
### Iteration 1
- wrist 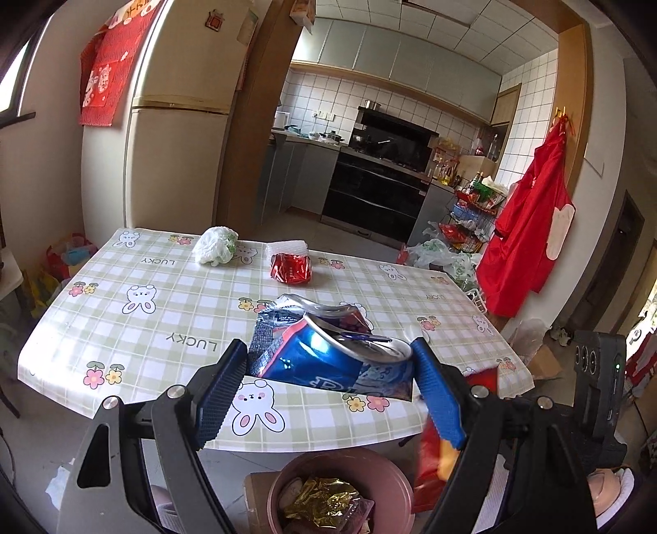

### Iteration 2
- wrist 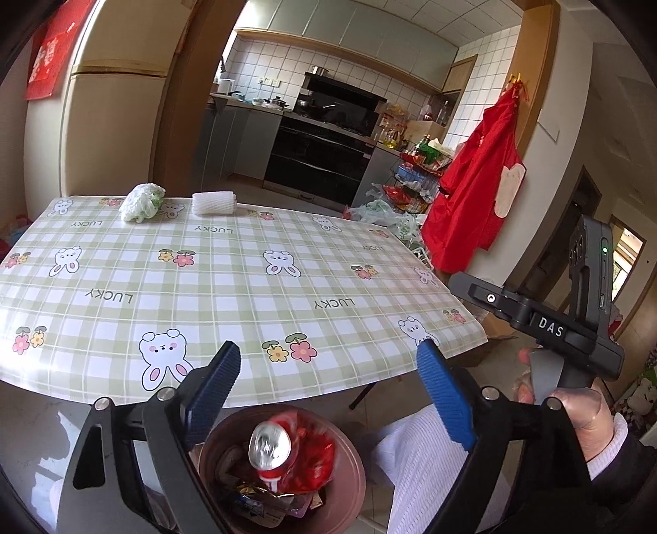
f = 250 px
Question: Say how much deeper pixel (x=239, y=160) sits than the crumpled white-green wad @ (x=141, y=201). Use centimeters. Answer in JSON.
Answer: {"result_cm": 173.3}

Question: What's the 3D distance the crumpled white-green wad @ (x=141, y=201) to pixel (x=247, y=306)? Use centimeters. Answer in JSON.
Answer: {"result_cm": 36.0}

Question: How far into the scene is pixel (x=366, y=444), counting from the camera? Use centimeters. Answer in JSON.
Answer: {"result_cm": 45.1}

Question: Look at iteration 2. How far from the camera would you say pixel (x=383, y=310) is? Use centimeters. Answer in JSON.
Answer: {"result_cm": 51.7}

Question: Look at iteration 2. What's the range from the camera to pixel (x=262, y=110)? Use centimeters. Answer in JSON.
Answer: {"result_cm": 190.2}

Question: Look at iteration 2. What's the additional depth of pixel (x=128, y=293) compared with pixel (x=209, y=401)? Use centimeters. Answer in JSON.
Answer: {"result_cm": 23.0}

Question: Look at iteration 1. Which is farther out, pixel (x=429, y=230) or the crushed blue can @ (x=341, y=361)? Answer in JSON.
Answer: {"result": "pixel (x=429, y=230)"}

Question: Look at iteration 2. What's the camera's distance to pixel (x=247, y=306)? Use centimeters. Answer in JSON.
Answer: {"result_cm": 39.8}

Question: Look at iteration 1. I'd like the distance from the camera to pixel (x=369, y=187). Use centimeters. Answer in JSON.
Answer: {"result_cm": 228.6}

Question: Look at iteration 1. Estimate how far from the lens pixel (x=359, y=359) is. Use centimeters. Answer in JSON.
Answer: {"result_cm": 8.5}

